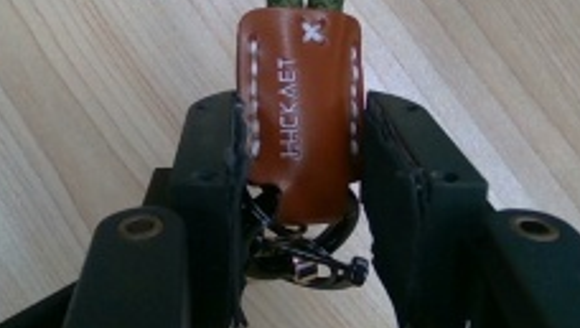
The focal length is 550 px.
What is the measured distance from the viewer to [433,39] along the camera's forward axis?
0.187m

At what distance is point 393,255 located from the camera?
0.089 metres

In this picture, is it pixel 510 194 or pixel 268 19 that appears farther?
pixel 510 194

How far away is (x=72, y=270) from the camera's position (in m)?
0.175

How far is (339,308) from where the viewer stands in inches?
7.18

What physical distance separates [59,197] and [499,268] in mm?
145

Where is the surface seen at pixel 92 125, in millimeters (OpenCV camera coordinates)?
(-64, -12, 176)

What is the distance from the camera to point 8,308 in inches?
6.80

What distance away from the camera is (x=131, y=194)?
0.581ft

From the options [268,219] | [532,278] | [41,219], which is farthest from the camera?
[41,219]

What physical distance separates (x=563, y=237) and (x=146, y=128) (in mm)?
135

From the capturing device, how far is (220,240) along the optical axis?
0.078m

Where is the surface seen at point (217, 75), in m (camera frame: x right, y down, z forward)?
(-0.024, -0.030, 0.181)

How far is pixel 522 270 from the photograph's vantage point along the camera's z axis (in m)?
0.066

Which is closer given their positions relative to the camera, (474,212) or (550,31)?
(474,212)

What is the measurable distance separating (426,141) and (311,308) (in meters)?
0.107
